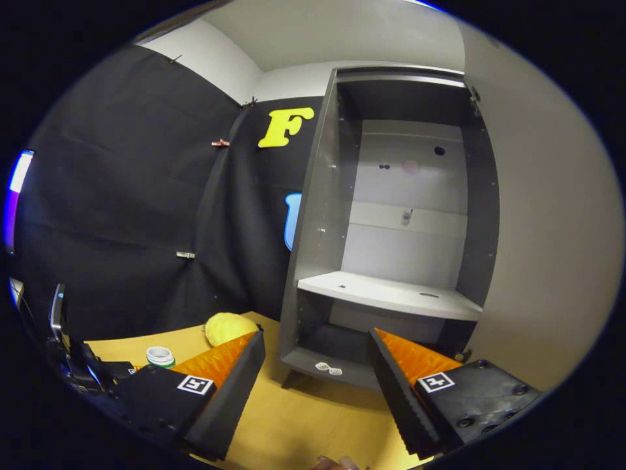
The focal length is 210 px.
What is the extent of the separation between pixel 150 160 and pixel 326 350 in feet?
3.098

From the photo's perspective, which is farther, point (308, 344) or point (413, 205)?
point (413, 205)

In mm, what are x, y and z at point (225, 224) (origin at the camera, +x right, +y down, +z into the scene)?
(-379, -54, 852)

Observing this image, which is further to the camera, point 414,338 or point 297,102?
point 297,102

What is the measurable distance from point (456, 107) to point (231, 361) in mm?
724

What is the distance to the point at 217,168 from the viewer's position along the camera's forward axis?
0.860 m

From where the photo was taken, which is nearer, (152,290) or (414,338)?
(414,338)

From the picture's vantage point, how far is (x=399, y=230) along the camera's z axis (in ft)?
1.770

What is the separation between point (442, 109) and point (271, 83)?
1153 mm

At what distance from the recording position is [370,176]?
585 millimetres

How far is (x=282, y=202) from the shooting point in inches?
31.57

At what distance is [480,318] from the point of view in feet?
0.746

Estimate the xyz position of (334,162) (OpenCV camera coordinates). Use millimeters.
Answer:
(46, -179, 431)

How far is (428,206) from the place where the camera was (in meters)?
0.515

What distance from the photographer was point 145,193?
0.600m

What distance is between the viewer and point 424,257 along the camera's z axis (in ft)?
1.662

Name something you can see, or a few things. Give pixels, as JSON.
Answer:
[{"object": "cabinet shelves", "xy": [385, 294]}, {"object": "open door", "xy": [548, 228]}]

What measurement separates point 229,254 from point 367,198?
24.03 inches
